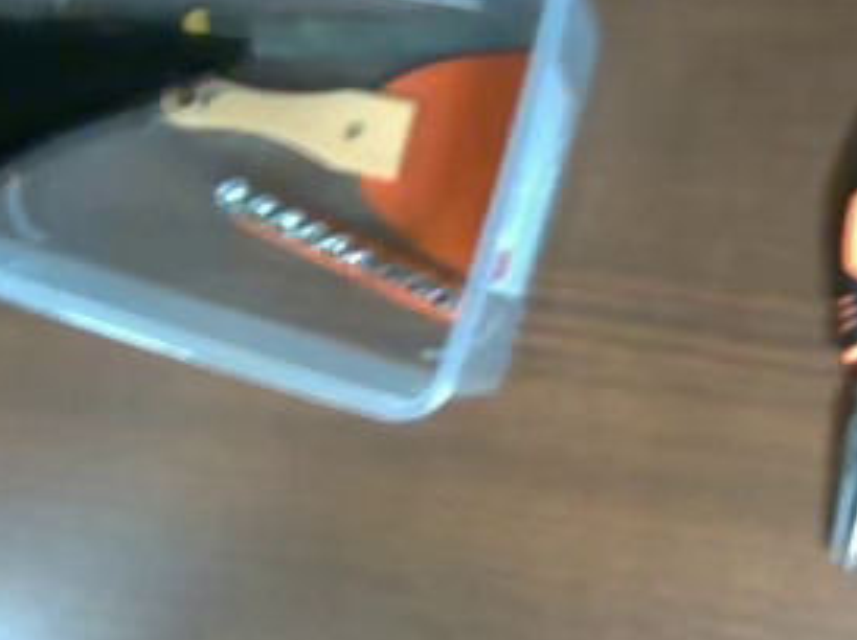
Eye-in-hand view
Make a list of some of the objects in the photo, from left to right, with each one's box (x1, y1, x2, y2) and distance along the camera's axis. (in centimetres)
orange scraper: [160, 53, 531, 273], 43.5 cm
orange silver metal tool: [213, 176, 461, 323], 44.5 cm

